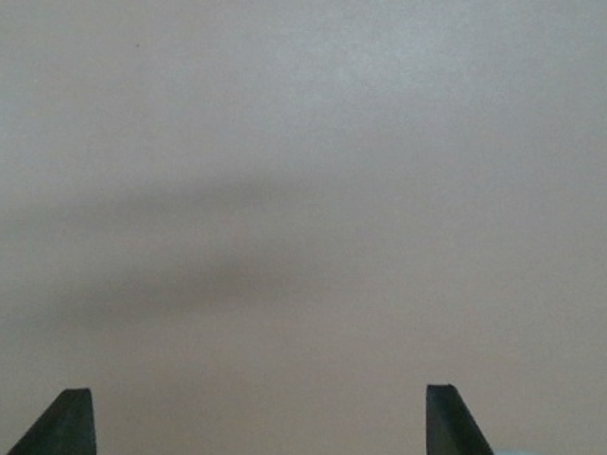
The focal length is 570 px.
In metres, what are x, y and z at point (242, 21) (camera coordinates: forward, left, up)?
(0.567, 0.062, 0.213)

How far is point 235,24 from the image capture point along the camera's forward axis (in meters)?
0.57

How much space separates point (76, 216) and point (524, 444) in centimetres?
56.7

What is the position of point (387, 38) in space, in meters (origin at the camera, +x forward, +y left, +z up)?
(0.573, -0.087, 0.196)

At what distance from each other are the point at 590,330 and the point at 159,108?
1.747ft

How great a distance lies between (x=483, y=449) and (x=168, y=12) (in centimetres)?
54.8

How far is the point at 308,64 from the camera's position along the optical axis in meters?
0.58

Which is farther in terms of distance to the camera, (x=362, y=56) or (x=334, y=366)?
(x=334, y=366)

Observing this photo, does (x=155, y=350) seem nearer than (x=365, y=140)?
No

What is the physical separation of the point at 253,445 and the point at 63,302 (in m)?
0.27

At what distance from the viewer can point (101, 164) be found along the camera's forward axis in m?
0.59

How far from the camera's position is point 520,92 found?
58.6 cm

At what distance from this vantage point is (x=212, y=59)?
0.57 metres

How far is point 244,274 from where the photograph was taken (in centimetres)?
62.2

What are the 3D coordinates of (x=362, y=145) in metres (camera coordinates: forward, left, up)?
(0.596, -0.062, 0.088)

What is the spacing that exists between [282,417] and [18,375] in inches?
11.85

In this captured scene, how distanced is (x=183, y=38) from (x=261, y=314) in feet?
1.01

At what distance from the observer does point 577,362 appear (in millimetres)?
648

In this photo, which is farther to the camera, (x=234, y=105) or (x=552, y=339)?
(x=552, y=339)

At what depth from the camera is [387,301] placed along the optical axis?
63.1cm

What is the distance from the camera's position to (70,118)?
0.58 metres
